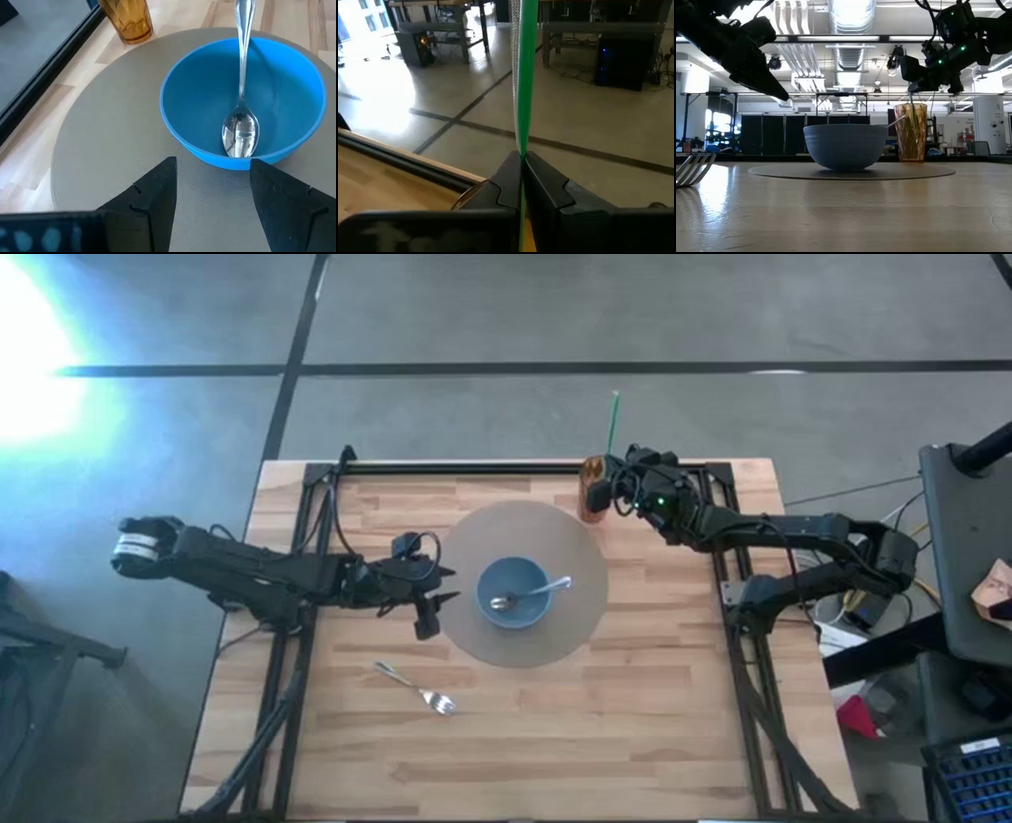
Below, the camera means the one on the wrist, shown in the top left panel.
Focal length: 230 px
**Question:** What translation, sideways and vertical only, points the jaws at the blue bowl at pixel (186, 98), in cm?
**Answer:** Left: 2 cm, then up: 0 cm

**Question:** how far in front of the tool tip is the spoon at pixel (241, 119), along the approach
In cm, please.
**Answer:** 13 cm

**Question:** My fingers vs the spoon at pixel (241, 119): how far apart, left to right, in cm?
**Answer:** Right: 4 cm

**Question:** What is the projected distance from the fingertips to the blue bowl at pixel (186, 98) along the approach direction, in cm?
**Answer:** 15 cm

